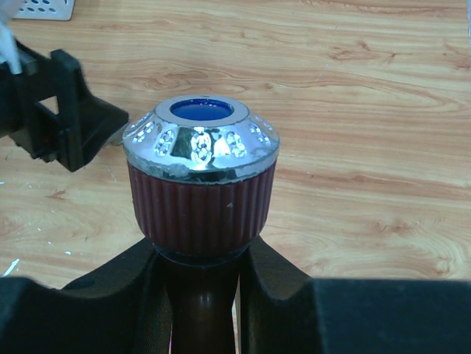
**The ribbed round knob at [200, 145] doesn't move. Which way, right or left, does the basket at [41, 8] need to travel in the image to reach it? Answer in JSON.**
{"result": "right"}

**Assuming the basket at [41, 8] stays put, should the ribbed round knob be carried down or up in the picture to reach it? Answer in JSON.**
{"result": "up"}

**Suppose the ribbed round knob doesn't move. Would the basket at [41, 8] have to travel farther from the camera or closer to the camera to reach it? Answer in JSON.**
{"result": "closer"}

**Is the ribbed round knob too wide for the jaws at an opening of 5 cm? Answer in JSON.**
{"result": false}

